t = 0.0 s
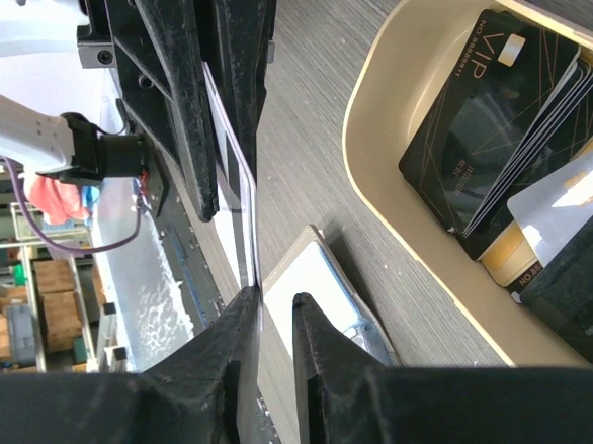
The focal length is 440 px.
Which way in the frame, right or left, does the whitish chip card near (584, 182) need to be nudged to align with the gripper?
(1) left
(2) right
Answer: (1)
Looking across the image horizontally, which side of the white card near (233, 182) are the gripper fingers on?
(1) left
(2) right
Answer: (2)
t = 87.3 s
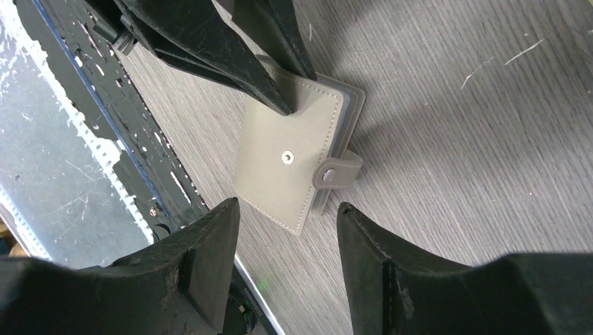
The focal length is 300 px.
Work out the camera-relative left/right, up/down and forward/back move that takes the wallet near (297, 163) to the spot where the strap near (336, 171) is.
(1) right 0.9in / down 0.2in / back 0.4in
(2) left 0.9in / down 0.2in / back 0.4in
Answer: (1)
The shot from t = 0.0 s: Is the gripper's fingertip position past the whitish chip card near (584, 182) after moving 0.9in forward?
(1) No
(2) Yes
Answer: (1)
